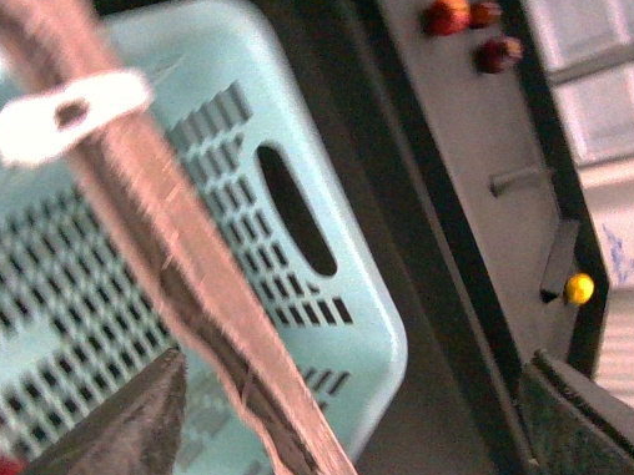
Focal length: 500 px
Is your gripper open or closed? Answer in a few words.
It is open.

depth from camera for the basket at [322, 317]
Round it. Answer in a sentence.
The basket at [322, 317] sits 41 cm from the camera.

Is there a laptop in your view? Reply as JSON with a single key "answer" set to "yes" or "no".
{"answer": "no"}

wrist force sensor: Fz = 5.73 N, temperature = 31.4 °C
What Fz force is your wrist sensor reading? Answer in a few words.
5.73 N

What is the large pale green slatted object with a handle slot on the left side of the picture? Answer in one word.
Basket

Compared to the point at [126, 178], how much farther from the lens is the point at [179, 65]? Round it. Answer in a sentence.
The camera's distance to the point at [179, 65] is greater than its distance to the point at [126, 178] by 24 cm.

